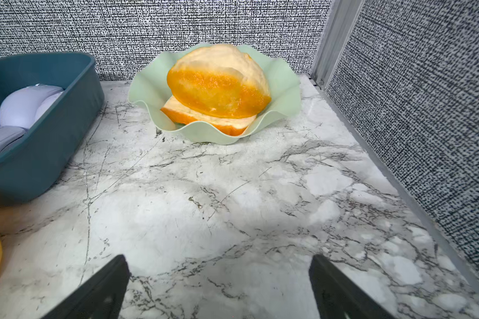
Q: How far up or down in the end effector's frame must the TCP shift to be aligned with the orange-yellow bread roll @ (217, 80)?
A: up: 70 millimeters
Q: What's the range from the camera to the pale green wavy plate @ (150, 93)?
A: 256 millimeters
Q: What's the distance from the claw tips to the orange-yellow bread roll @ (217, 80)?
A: 190 millimeters
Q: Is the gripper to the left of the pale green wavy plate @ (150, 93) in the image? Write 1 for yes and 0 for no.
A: 0
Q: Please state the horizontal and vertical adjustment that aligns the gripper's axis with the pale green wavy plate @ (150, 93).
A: left: 99 millimeters, up: 53 millimeters
